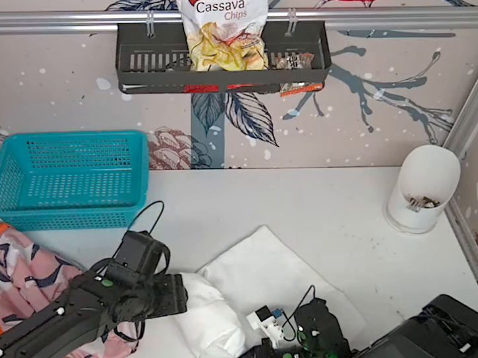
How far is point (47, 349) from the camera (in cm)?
67.3
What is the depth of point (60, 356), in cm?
55.6
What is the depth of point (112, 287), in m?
0.646
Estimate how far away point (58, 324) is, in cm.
55.0
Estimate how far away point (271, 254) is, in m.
1.075
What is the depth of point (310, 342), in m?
0.773
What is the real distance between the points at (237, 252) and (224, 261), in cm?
3.5
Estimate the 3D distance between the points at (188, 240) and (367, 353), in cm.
49.2
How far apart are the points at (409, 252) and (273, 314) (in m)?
0.403
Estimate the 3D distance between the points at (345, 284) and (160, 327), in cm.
39.8
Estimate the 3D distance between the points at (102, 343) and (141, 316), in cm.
19.6
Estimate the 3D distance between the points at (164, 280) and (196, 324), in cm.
14.0
